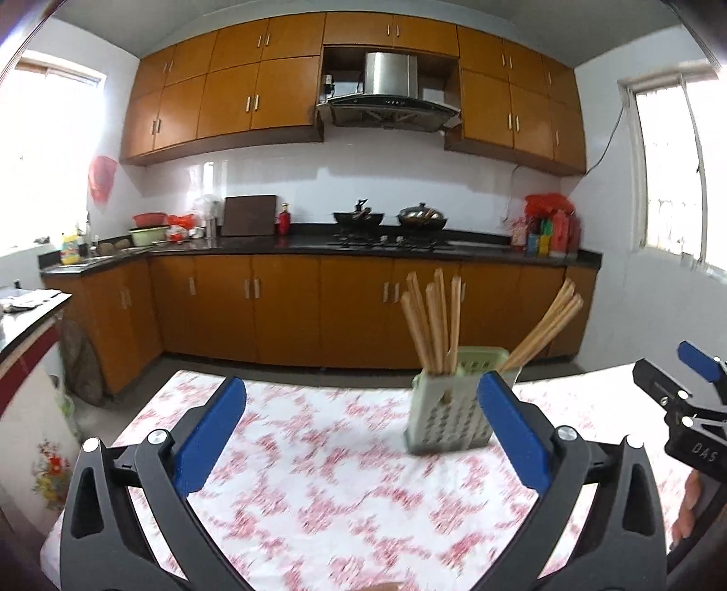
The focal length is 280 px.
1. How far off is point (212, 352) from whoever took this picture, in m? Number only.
1.55
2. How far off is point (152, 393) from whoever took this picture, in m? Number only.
1.18
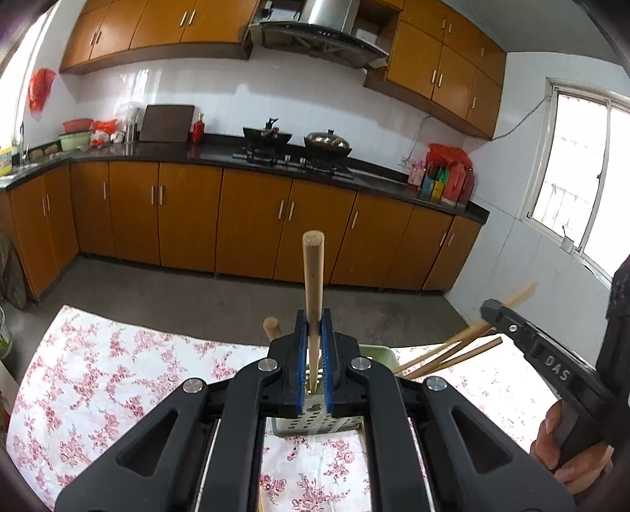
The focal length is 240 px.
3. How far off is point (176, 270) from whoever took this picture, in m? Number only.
1.42
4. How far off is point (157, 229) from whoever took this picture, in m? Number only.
1.20
